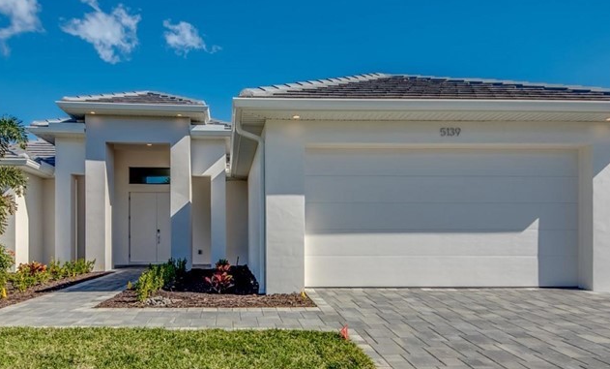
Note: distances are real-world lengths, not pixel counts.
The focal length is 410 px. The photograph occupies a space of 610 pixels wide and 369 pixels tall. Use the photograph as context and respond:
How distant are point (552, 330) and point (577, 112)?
428 cm

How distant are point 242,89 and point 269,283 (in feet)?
11.6

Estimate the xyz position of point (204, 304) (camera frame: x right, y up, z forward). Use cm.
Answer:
(-171, -203, 659)

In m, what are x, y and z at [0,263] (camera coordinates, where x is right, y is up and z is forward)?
(-7.97, -2.09, 9.97)

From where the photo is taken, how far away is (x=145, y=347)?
4317 mm

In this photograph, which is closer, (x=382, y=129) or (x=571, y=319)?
(x=571, y=319)

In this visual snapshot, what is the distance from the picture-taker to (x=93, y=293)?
7.71 meters

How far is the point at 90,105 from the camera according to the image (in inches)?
433

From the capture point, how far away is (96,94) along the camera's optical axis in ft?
37.7

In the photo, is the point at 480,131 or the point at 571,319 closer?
the point at 571,319

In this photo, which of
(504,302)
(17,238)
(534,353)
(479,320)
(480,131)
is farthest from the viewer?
(17,238)

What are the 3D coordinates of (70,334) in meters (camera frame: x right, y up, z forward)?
(-2.94, -1.88, 4.76)

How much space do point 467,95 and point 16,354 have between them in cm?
781

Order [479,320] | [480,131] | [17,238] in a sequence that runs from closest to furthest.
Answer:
[479,320], [480,131], [17,238]

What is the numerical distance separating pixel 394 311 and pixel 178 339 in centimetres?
332

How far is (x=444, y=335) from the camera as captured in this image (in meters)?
4.99

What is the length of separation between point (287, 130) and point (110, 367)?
504cm

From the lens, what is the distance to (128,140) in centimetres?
1175

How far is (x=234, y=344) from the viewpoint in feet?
14.6

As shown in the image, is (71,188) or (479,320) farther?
(71,188)

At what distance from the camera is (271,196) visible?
24.6 feet

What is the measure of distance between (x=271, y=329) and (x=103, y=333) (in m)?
2.09

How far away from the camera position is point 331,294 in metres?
7.48
